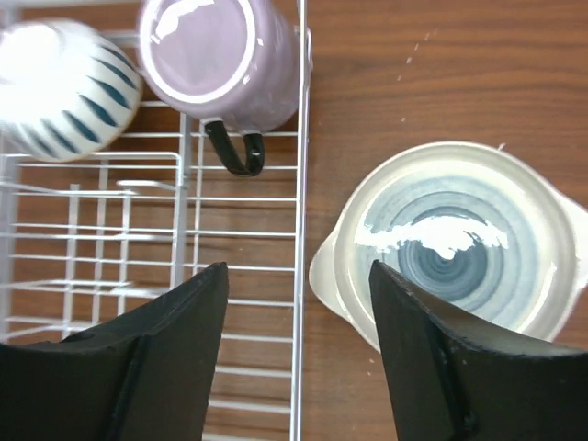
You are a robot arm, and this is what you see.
| remaining end effector advance to the rack at (145, 211) | 145 mm. |
| the white bowl at (457, 215) z-depth | 297 mm. |
| the cup at (70, 86) along-axis offset from fingertips | 147 mm. |
